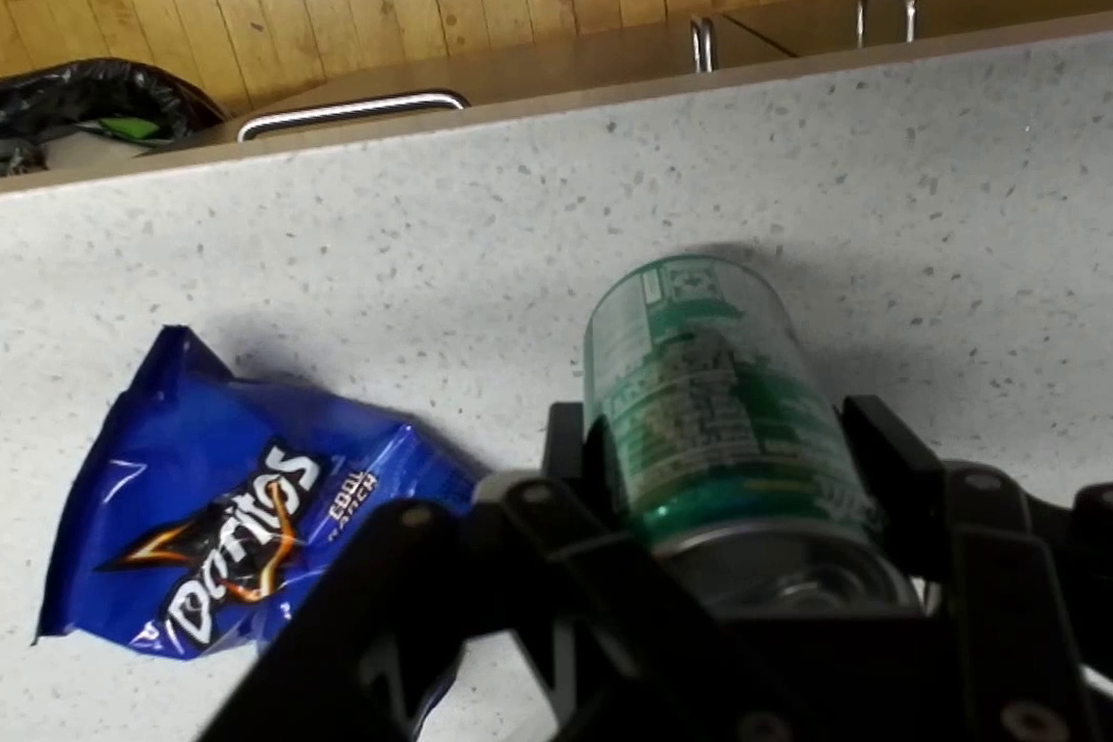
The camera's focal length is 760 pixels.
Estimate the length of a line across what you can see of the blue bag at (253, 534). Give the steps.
Physical span ≈ 9.5 cm
Opposite edges: (205, 652), (315, 388)
Apparent span = √((315 - 205)² + (652 - 388)²) = 286 px
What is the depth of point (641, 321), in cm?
17.4
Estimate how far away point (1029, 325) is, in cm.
21.9
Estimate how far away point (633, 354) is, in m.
0.17
